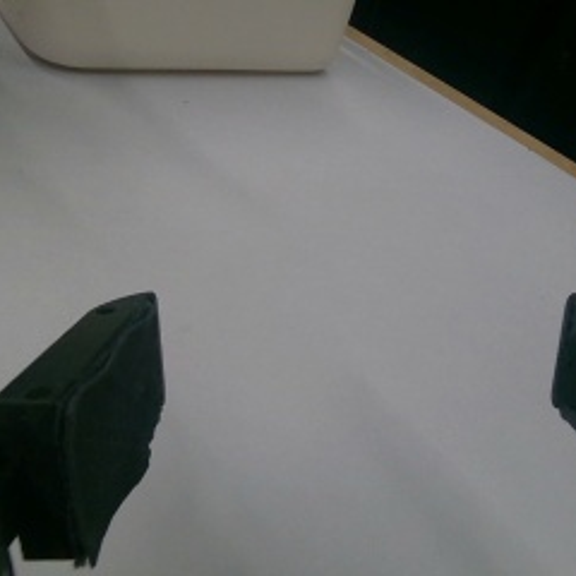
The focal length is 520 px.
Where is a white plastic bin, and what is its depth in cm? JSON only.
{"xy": [111, 34], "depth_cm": 31.6}
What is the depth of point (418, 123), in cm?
41.5
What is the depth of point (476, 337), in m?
0.24
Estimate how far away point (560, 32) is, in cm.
133.6
